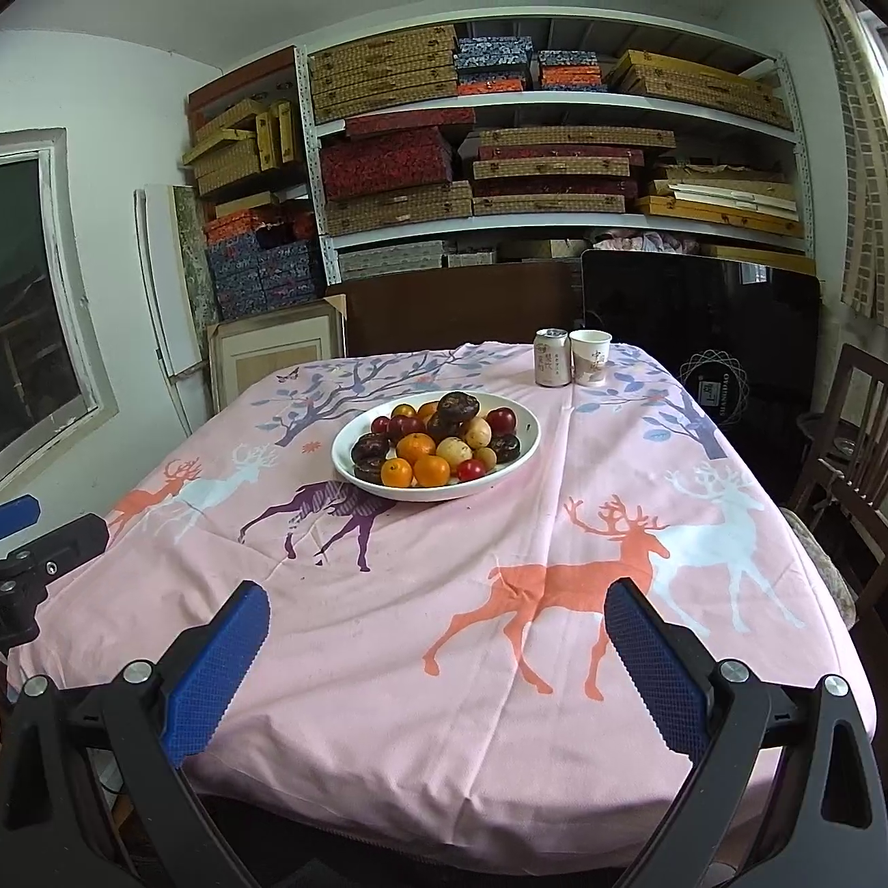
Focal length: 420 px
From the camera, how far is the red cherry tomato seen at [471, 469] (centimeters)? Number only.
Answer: 44.6
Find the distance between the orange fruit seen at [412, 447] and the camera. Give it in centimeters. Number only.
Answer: 47.6
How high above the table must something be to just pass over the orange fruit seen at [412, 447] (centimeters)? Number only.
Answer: 4.7
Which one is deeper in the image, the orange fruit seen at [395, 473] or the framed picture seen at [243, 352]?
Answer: framed picture
